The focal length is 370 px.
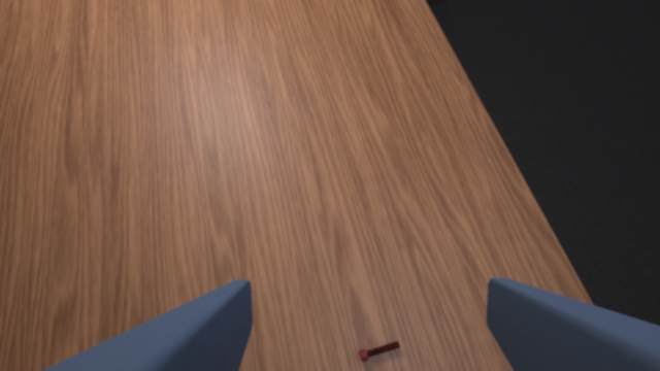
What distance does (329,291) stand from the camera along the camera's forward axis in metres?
0.340

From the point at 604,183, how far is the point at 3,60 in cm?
164.7

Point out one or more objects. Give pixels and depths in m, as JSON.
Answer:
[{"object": "bolt", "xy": [377, 350], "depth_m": 0.312}]

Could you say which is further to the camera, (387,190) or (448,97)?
(448,97)

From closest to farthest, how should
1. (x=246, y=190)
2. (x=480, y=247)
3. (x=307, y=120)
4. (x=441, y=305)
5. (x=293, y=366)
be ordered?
(x=293, y=366) < (x=441, y=305) < (x=480, y=247) < (x=246, y=190) < (x=307, y=120)

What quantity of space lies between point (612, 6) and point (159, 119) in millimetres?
2175

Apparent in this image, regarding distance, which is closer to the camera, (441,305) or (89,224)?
(441,305)

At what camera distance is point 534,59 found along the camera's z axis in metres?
1.603

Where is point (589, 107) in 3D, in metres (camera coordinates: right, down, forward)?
(1.037, -0.311, 1.489)

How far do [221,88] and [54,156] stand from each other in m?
0.192

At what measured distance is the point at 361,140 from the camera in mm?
414

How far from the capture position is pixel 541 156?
54.46 inches

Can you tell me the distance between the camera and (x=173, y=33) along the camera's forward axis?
48.4 cm

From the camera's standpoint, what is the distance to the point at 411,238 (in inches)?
14.33

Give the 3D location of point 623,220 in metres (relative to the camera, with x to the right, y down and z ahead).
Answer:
(1.003, 0.118, 1.273)

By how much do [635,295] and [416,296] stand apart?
122.2cm

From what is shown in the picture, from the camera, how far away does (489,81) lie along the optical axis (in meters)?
1.541

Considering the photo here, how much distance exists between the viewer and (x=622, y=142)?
4.645 ft
